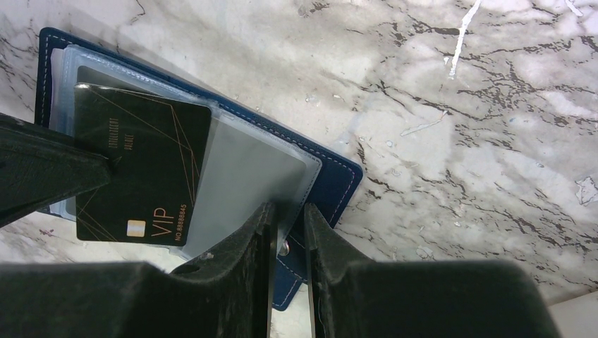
Along the camera's viewing axis, the table at <458, 105> is 123 mm out.
The depth of the surface at <352, 137> is 138 mm.
From the lens, the card holder at <331, 184> is about 145 mm away.
Of the pair the credit card at <141, 169> and the surface at <529, 61>, the one farther out is the credit card at <141, 169>.
Taking depth into account, the table at <458, 105> and the card holder at <331, 184> are 63 mm apart.
Relative to the camera, the surface at <330, 90> sits at a depth of 133 mm.
The offset in depth of the surface at <39, 245> relative to the surface at <72, 186> is 93 mm.
